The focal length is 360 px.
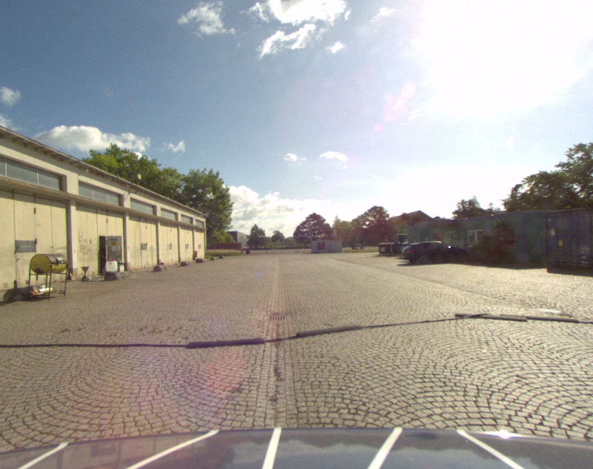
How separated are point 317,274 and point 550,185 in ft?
142

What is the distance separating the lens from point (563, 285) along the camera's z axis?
1252 centimetres

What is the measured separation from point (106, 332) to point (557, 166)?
54224mm

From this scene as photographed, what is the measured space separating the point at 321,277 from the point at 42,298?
11.6 meters

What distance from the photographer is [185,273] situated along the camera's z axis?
21.0 m

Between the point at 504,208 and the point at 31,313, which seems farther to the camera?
the point at 504,208

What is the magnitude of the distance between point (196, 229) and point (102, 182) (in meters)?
21.3

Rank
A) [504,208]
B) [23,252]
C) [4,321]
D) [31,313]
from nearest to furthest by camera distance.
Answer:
[4,321]
[31,313]
[23,252]
[504,208]

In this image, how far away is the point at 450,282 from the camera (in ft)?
48.4

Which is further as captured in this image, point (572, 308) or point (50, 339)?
point (572, 308)

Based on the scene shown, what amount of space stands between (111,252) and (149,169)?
38215mm

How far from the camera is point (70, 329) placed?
23.2ft

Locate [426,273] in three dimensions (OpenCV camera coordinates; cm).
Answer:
(658, 203, 1862)

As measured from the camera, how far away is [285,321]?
27.3ft

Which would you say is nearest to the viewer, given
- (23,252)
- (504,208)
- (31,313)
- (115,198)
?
(31,313)

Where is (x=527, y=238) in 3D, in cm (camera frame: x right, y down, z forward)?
(1289, 28, 2082)

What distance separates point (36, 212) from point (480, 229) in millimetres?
25263

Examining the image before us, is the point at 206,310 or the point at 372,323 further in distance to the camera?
the point at 206,310

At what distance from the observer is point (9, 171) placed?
41.0 ft

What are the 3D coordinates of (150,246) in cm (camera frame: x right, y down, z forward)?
(-1105, 91, 2613)

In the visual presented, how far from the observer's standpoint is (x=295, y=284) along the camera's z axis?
599 inches

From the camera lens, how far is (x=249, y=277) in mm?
18892

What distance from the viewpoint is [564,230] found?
17.6 meters
